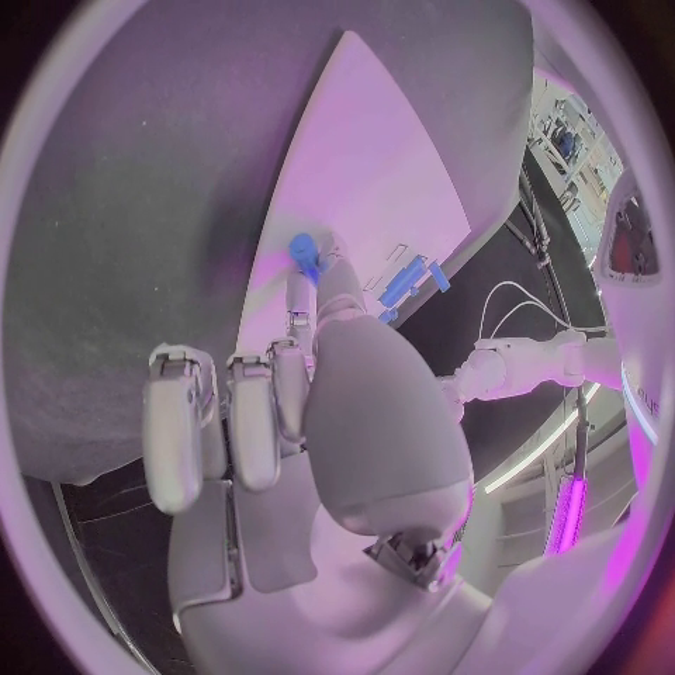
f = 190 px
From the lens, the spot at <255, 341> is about 0.169m away.
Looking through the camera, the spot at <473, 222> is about 0.256m away.
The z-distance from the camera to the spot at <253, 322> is 0.145m.
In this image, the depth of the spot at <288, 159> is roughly 0.063m.
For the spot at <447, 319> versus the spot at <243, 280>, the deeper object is the spot at <447, 319>.
